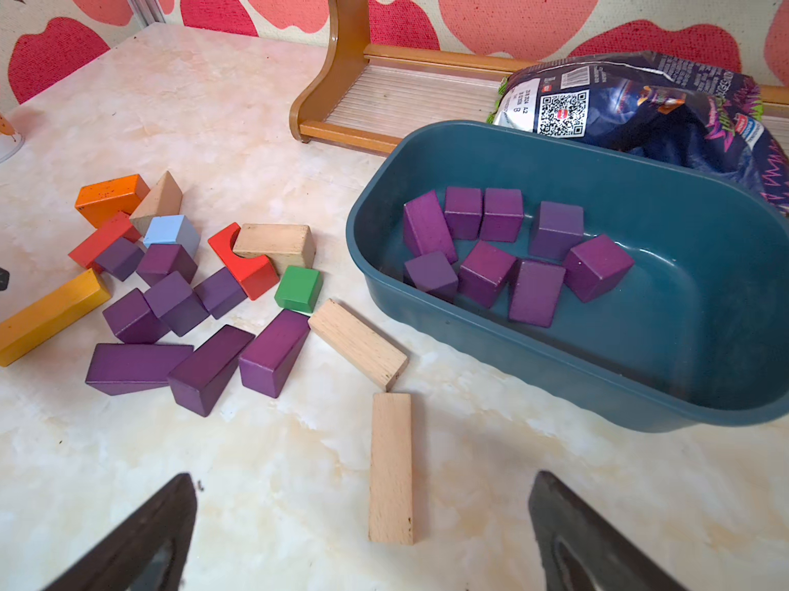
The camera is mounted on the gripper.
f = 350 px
In this wrist-cam shot, is the teal storage bin at pixel column 693, row 347 on the left or the right side of the fingers?
=> right
Say how far the tool tip is from the yellow bar at pixel column 67, row 304. [m]
=> approx. 0.315 metres
Estimate the straight-line distance from the gripper tips to the green block at pixel column 300, row 285. [m]
=> approx. 0.195 metres
Check: the purple brick at pixel column 269, row 355 lies to the left of the end effector?
=> yep
How deep is the purple brick at pixel column 269, row 355 relative to the fingertips, in the gripper's pointing direction (m)?
=> approx. 0.134 metres
